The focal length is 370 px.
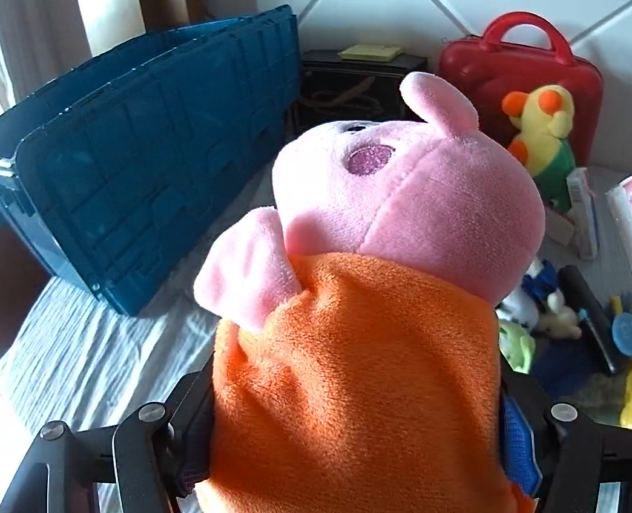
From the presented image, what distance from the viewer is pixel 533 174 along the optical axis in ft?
1.435

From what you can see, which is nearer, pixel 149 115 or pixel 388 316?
pixel 388 316

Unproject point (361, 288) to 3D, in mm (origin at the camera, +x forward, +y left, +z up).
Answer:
(97, -12, -8)

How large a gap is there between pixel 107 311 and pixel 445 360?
55.0 cm

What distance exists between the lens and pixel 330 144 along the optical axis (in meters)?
0.131

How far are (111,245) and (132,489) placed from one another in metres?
0.382

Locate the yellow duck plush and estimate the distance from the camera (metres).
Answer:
(541, 133), 0.426 metres

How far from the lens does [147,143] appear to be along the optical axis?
38.5 cm

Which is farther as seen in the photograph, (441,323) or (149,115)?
(149,115)

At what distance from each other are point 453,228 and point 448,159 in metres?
0.024

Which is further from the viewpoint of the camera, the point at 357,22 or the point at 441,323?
the point at 357,22

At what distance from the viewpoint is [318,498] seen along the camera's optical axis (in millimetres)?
73

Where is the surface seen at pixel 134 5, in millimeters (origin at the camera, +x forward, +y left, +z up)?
(677, 466, 593)

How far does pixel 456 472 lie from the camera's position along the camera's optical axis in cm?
7.4

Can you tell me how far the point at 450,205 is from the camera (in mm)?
104

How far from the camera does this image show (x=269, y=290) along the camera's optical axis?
0.102m

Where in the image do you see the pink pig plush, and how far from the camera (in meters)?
(366, 308), 0.093 meters

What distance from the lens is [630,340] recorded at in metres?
0.289

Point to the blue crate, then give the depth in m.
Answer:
[136,163], 0.380 m

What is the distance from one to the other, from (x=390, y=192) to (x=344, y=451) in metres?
0.075
